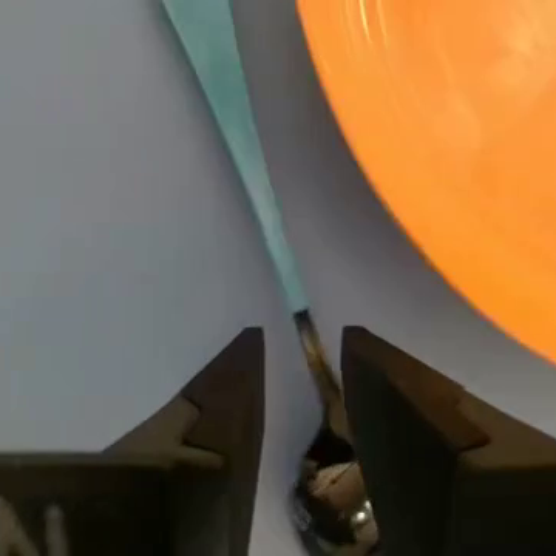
How far would the fingers have to move in a straight line to touch the spoon? 6.4 cm
Quick one: fingertip distance to the teal handle? 9.6 cm
What's the forward offset of the plate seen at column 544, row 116 from the fingertips along the tool axis? 5.5 cm
how far is the plate off the gripper centerline, left or right? 7.2 cm to the right
